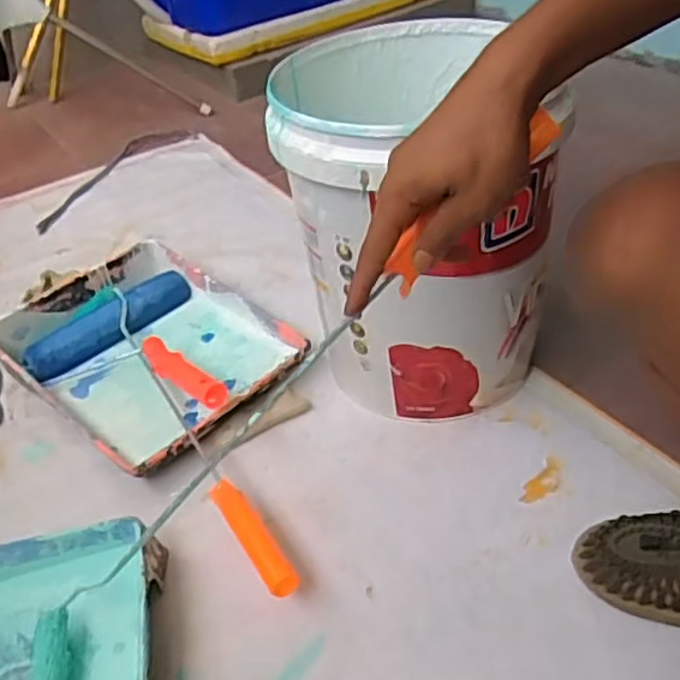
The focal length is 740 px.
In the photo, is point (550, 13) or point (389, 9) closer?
point (550, 13)

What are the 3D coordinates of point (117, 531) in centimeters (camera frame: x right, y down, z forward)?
(-21.1, 18.2, 70.1)

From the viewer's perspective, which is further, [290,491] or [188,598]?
[290,491]

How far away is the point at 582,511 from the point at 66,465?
56.5 cm

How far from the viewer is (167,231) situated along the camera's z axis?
1.224 meters

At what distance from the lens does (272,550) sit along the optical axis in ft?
2.183

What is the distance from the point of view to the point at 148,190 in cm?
133.6

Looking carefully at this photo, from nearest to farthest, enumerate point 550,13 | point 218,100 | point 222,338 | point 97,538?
point 550,13, point 97,538, point 222,338, point 218,100

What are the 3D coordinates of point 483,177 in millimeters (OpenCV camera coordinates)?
(78, -88, 397)

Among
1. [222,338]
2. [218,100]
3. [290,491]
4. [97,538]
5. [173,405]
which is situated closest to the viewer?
[97,538]

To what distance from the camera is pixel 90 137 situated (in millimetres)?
1541

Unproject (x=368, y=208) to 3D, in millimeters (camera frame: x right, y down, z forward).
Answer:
(26, -118, 664)

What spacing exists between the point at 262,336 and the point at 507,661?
49.5 cm

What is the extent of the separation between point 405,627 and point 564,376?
0.362 metres

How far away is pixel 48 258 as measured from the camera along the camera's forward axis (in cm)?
117.6

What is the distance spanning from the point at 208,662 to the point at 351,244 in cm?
40.1

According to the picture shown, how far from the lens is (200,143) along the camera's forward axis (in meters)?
1.434

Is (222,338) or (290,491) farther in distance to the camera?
(222,338)

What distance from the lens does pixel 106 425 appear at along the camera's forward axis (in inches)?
33.86

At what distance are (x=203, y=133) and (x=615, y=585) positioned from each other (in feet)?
3.741

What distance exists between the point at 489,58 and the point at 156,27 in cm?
144.6

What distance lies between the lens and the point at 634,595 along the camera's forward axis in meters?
0.615

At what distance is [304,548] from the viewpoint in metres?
0.710
